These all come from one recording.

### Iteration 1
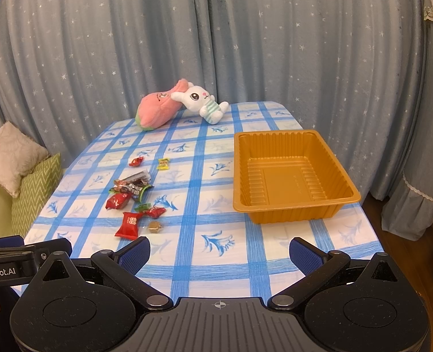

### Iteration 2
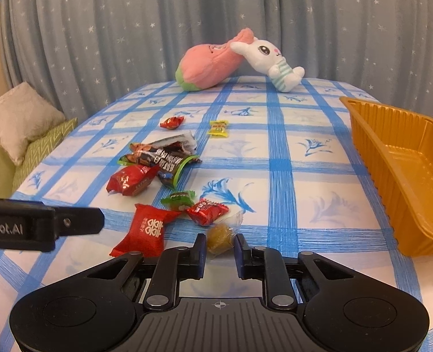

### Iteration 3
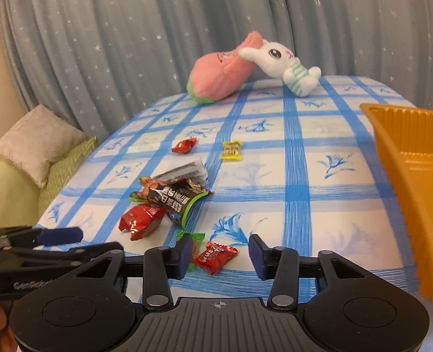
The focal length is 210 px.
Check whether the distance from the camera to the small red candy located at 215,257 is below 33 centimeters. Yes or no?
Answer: Yes
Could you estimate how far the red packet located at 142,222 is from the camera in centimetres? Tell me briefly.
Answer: Its depth is about 20.8 centimeters.
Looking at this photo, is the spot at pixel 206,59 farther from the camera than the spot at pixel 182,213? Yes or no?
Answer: Yes
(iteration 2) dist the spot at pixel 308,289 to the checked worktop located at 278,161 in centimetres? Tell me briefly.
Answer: Around 20.9 centimeters, point to point.
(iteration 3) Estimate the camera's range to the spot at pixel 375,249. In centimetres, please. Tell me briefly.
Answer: 14.5 centimeters.
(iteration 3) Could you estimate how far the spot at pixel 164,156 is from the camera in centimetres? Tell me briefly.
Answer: That's 37.3 centimeters.
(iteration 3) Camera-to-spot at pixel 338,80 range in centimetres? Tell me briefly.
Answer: Around 52.4 centimeters.
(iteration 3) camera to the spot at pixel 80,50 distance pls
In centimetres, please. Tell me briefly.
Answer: Approximately 75.3 centimeters.
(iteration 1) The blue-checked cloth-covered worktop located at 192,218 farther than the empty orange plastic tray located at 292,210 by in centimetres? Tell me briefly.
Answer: 7.3 centimeters, approximately.
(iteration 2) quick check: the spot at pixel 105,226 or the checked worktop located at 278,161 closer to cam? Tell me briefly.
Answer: The spot at pixel 105,226 is nearer the lens.
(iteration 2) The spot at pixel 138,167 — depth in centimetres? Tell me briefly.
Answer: 22.3 centimeters from the camera.
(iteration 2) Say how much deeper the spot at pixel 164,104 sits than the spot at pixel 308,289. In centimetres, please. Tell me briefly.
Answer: It's 42.6 centimeters deeper.
